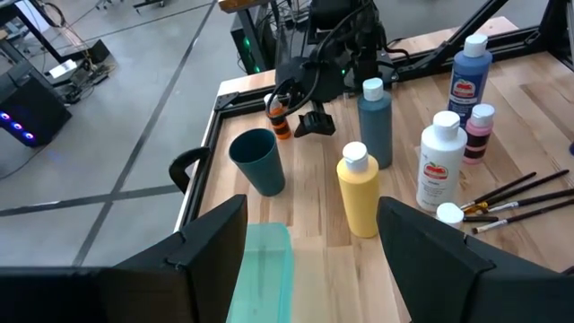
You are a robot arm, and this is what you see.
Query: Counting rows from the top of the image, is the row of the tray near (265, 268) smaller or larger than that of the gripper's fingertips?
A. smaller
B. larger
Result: B. larger
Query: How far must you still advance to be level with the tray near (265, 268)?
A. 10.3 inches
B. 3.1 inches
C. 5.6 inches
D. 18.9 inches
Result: A. 10.3 inches
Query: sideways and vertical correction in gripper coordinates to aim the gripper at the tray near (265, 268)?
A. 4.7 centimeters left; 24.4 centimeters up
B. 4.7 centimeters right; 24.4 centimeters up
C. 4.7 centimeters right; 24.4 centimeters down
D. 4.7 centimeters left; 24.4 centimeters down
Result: D. 4.7 centimeters left; 24.4 centimeters down
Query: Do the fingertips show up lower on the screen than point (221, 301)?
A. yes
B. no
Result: B. no
